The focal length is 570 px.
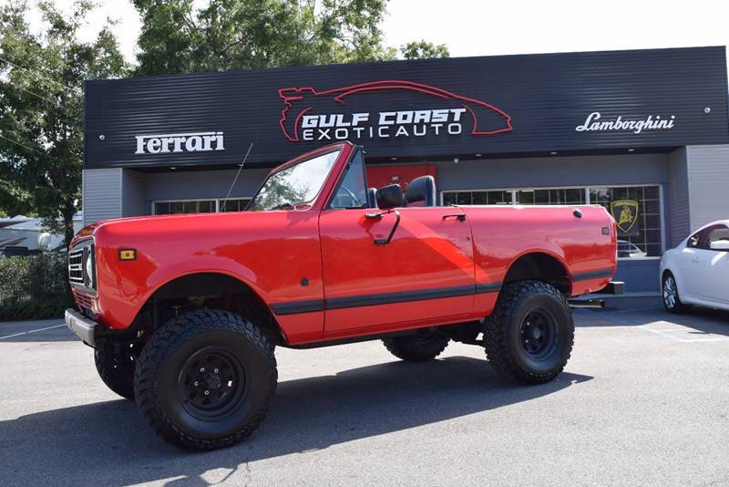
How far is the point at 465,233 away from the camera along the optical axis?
4.64 m

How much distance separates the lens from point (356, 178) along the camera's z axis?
14.8 ft

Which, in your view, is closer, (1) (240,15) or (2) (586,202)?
(2) (586,202)

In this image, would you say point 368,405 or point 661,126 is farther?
point 661,126

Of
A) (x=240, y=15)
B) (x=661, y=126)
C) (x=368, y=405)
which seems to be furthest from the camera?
(x=240, y=15)

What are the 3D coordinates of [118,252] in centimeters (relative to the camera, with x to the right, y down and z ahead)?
(-152, 5, 351)

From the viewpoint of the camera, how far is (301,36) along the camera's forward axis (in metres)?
25.2

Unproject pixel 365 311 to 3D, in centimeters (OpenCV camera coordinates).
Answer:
(1, 50, 421)

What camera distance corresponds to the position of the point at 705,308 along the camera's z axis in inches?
402

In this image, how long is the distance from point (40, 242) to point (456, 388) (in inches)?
986

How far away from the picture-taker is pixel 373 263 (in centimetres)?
421

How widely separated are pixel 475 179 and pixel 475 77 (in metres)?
2.45

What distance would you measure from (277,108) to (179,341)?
35.3 feet

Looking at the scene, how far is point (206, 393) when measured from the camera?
12.2 ft

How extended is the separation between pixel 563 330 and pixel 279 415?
259cm

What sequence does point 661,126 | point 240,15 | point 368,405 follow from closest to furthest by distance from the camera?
point 368,405, point 661,126, point 240,15

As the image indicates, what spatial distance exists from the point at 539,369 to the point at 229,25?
2249 centimetres

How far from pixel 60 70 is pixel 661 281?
21.0 metres

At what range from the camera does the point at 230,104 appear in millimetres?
13664

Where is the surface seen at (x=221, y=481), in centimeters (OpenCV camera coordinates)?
(-79, 132, 314)

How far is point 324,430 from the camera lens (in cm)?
404

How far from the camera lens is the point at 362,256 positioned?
4.18 meters

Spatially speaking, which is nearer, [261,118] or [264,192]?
[264,192]
